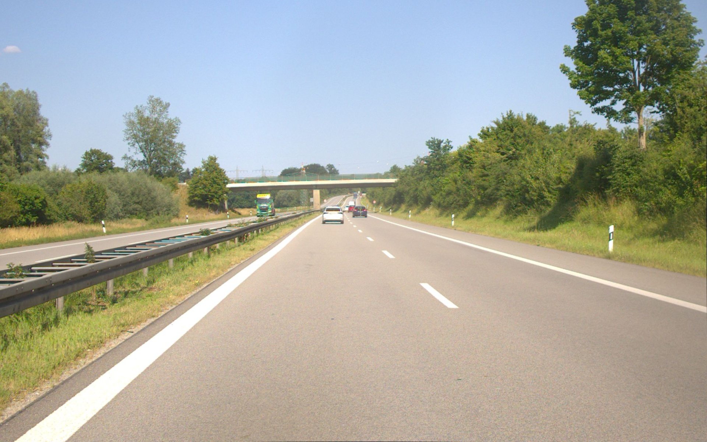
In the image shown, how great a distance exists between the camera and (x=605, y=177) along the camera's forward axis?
59.7 metres

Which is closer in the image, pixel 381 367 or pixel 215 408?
pixel 215 408

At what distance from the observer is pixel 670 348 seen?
13.4 meters

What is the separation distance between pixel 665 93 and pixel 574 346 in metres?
42.9

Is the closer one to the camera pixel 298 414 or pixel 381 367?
pixel 298 414

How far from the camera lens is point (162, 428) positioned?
8.57 m

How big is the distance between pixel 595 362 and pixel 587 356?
591 millimetres

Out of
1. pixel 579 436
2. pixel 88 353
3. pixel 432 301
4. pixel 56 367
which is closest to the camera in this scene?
pixel 579 436

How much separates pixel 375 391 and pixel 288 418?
1.51 meters

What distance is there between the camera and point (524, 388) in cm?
1055

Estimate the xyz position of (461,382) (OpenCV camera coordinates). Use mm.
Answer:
(947, 1412, 10803)

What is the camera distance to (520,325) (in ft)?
52.3

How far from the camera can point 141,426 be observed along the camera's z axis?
8.64 metres

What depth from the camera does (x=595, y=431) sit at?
27.9 feet

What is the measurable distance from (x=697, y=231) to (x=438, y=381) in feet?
110

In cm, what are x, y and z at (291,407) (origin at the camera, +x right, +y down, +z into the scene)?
(-45, 144, 961)

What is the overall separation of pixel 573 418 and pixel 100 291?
37.2 feet

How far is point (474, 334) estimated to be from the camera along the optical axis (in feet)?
48.5

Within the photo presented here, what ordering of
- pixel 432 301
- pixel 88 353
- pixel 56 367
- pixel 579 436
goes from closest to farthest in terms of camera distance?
pixel 579 436 → pixel 56 367 → pixel 88 353 → pixel 432 301

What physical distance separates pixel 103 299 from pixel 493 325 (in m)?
6.37

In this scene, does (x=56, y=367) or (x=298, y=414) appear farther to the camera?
(x=56, y=367)

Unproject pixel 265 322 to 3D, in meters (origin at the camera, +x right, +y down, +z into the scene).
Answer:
(-1.10, 1.35, 16.10)

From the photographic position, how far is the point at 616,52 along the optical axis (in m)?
53.0
